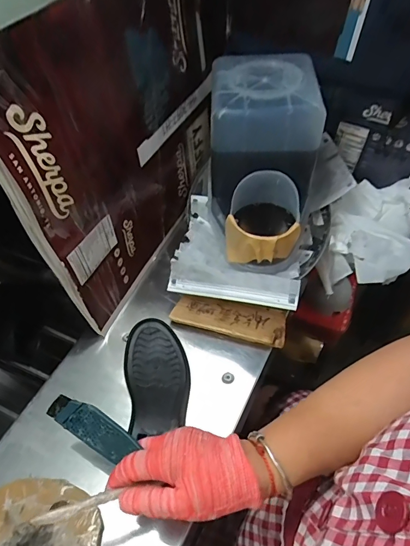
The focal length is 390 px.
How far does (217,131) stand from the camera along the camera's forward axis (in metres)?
0.49

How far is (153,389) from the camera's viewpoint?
0.45 m

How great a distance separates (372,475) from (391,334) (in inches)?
38.11

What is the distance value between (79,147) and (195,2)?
0.29 meters

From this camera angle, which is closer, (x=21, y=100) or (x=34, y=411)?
(x=21, y=100)

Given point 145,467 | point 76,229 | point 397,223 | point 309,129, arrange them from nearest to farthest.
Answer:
point 145,467 < point 76,229 < point 309,129 < point 397,223

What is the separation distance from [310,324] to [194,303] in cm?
36.2

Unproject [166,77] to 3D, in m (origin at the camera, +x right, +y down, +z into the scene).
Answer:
(-0.050, -0.243, 0.542)

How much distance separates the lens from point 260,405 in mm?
592

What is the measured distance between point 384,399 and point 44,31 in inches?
16.88

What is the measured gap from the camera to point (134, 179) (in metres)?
0.52

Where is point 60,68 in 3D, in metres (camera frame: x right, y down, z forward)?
(-0.130, -0.180, 0.384)

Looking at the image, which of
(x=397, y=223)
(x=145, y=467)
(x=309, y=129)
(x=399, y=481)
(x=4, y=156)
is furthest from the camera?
(x=397, y=223)

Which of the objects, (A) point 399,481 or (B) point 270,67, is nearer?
(A) point 399,481

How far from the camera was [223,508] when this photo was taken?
28.0 cm

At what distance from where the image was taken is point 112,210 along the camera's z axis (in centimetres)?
48.7

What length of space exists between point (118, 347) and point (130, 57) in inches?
13.30

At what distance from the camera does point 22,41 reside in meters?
0.35

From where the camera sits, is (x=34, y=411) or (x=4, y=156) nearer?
(x=4, y=156)

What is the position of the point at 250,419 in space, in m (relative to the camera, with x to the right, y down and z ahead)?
(0.072, 0.231, 0.580)

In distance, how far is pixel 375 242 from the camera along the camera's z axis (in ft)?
1.89

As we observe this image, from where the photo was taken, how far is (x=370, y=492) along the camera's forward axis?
0.758 ft

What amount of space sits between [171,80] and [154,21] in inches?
2.82
